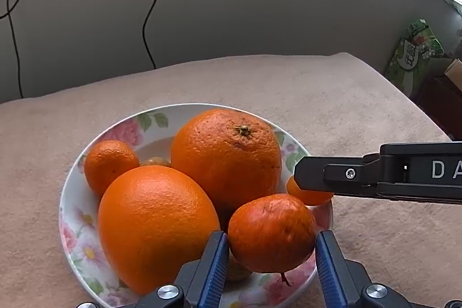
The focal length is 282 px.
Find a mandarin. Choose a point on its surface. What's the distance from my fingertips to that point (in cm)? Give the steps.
Where the fingertips would meet: pixel (271, 239), depth ≈ 13.1 cm
Mandarin: pixel (271, 233), depth ≈ 10.8 cm
Forward = object depth - fingertip depth = 10.8 - 13.1 = -2.3 cm
Right of the fingertips ≈ 0.0 cm
Down from the fingertips ≈ -0.9 cm
Distance = √(forward² + right² + down²) = √((-2.3)² + 0.0² + (-0.9)²) = 2.5 cm
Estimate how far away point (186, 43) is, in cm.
43.7
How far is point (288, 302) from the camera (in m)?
0.133
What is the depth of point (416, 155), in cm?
8.7
